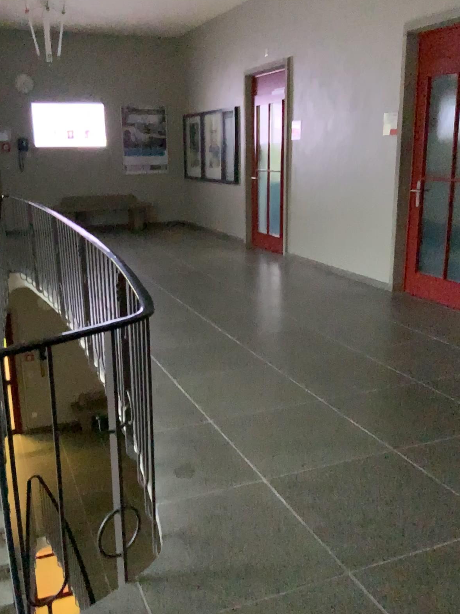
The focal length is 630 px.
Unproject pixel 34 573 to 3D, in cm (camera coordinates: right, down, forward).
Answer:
(-59, 80, 186)

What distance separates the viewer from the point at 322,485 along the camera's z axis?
2707 mm

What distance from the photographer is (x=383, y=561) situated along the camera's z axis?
7.24 feet

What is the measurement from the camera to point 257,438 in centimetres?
316

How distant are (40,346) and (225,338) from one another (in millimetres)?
3078

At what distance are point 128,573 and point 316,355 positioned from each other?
2.47 meters

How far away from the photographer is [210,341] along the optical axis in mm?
4705

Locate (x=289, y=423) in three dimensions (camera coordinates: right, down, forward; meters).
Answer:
(0.32, 0.62, 3.32)

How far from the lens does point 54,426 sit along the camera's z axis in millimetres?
1827

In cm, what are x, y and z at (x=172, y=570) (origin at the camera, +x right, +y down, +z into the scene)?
(-20, 92, 217)

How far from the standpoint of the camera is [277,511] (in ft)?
8.28

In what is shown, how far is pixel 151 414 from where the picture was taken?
3309mm

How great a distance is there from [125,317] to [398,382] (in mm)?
2309

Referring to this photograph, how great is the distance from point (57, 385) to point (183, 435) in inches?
59.5

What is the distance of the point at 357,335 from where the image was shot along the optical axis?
474 cm

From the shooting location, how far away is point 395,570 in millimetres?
2159
